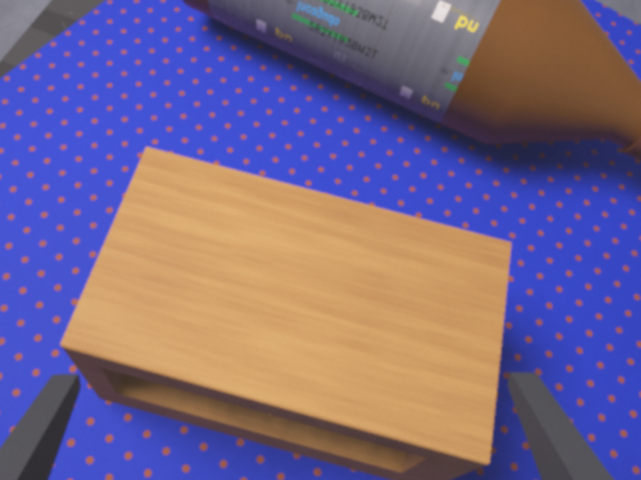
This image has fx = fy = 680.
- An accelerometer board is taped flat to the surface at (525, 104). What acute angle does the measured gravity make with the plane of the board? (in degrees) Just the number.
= 19
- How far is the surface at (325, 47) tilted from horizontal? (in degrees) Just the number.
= 90
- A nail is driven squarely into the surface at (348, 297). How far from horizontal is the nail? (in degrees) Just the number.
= 90
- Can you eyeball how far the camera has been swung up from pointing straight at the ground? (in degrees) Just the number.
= 26
